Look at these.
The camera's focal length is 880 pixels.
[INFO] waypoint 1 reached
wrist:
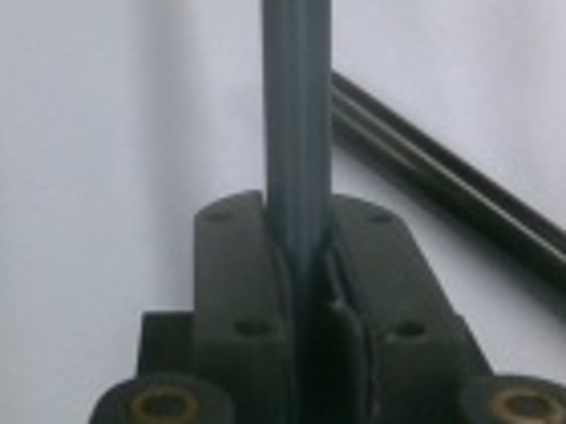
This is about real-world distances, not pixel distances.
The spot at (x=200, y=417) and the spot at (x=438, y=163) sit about 4.2in from each other.
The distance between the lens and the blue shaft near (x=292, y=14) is 3.7in.
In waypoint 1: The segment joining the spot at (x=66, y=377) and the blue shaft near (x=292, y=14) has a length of 3.8in.
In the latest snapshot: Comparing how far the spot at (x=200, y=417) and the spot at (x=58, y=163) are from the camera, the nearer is the spot at (x=200, y=417).
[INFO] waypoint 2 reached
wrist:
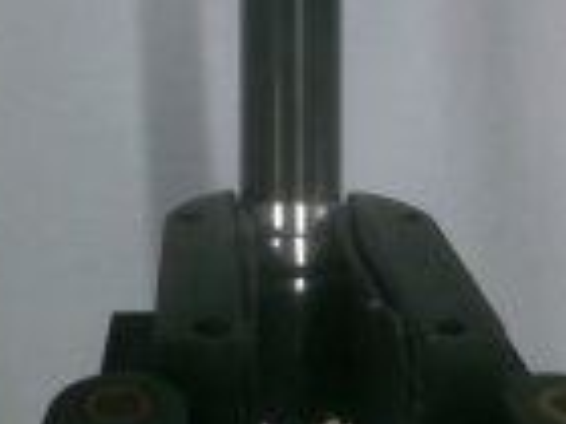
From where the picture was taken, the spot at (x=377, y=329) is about 3.3in away.
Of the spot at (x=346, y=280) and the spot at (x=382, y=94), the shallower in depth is the spot at (x=346, y=280).
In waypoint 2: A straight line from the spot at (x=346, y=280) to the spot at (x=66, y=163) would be 3.5in long.
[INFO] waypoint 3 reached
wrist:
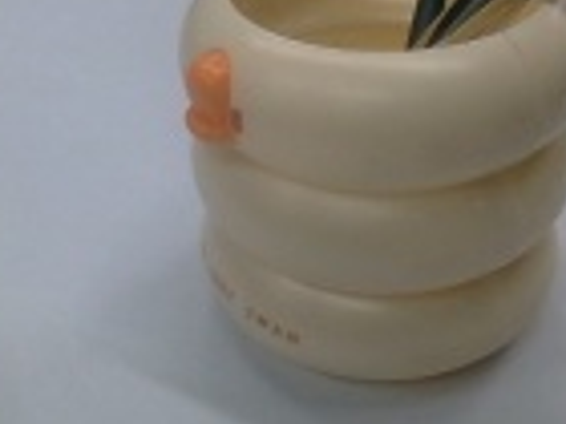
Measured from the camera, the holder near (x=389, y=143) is 7.3in away.
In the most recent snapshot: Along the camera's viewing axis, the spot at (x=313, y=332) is 8.9in out.
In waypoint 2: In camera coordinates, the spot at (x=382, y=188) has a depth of 6.7in.
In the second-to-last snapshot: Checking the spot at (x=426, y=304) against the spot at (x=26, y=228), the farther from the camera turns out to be the spot at (x=26, y=228).
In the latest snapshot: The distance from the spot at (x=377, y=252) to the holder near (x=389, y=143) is 1.2in.
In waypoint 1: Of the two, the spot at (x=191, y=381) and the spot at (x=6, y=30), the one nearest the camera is the spot at (x=191, y=381).
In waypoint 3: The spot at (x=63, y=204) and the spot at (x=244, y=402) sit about 4.5in from each other.
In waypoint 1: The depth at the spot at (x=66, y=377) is 6.4in.
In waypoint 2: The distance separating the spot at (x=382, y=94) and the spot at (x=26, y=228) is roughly 2.9in.
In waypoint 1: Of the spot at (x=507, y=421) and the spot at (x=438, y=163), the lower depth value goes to the spot at (x=507, y=421).
